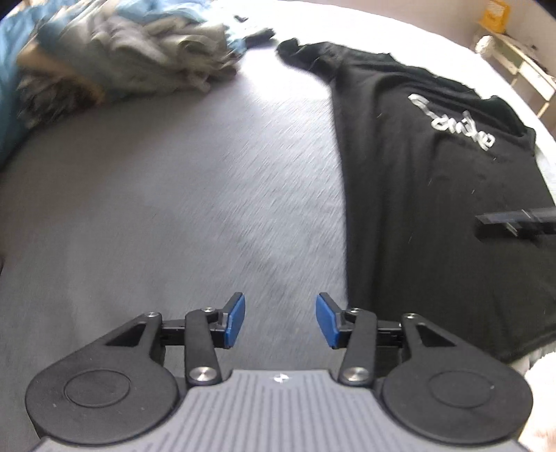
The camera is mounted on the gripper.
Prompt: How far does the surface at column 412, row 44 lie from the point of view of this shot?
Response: That's 52 centimetres.

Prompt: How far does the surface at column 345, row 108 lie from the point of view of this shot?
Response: That's 29 centimetres.

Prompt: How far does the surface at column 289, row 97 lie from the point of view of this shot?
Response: That's 30 centimetres.

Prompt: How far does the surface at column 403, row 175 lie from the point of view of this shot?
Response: That's 25 centimetres.

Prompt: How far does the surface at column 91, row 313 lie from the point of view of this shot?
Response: That's 17 centimetres.

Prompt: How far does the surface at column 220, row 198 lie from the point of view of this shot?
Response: That's 22 centimetres.

